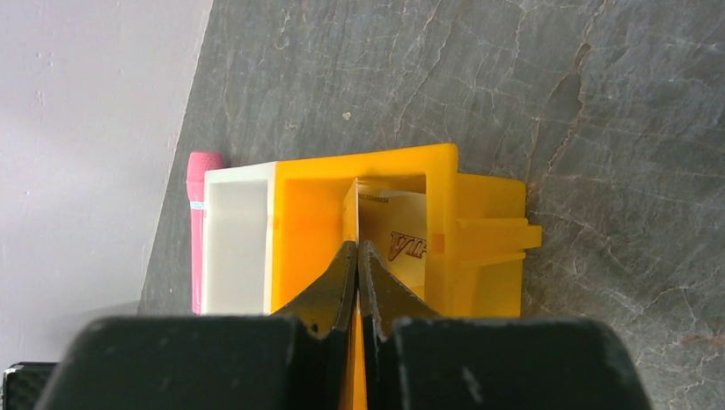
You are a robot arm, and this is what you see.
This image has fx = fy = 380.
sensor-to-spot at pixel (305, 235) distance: 218 millimeters
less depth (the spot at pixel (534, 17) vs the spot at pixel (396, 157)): the spot at pixel (396, 157)
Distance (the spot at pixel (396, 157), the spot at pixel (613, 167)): 94 millimeters
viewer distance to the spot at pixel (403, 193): 193 millimeters
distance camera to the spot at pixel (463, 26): 217 millimeters
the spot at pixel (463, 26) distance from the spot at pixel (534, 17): 43 millimeters
